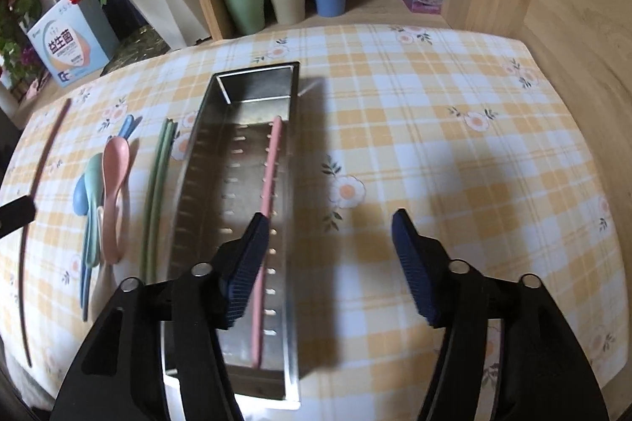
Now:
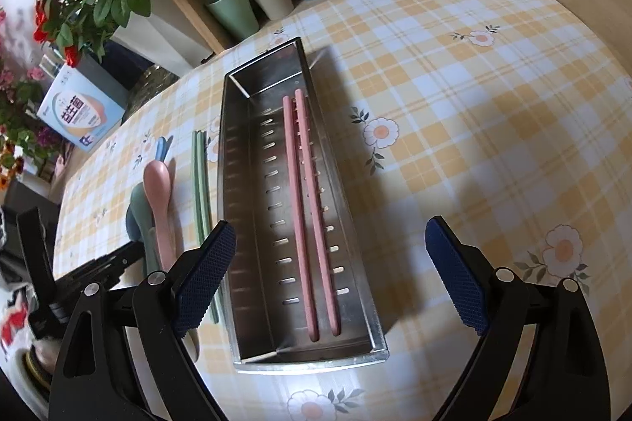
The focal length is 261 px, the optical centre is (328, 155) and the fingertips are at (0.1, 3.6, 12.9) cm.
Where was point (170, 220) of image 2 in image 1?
[119, 205]
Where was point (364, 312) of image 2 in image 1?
[285, 353]
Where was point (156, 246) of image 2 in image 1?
[100, 228]
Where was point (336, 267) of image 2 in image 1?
[268, 309]
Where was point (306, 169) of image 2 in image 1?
[263, 203]
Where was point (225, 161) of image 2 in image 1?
[188, 164]
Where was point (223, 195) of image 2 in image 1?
[178, 199]
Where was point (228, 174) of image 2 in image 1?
[187, 179]
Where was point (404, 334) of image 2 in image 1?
[318, 383]
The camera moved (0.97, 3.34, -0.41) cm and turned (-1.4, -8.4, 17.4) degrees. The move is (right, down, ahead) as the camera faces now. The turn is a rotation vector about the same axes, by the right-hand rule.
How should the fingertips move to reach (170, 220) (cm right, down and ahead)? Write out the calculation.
In image 1: (119, 205)
Lens distortion: too large to triangulate
Depth by eye ≈ 24.7 cm
Right of the camera ≈ -17.7 cm
Down from the camera ≈ 7.3 cm
From the fingertips = (right, down, depth) - fingertips = (-17.7, 7.3, 24.7) - (0.1, 3.6, 12.9) = (-17.8, 3.7, 11.8) cm
Between the fingers? no
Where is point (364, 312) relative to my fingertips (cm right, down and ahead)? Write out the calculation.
In image 1: (285, 353)
Lens distortion: too large to triangulate
Depth by eye ≈ 11.5 cm
Right of the camera ≈ 1.8 cm
Down from the camera ≈ 8.0 cm
From the fingertips = (right, down, depth) - fingertips = (1.8, 8.0, 11.5) - (0.1, 3.6, 12.9) = (1.7, 4.4, -1.4) cm
Between the fingers? no
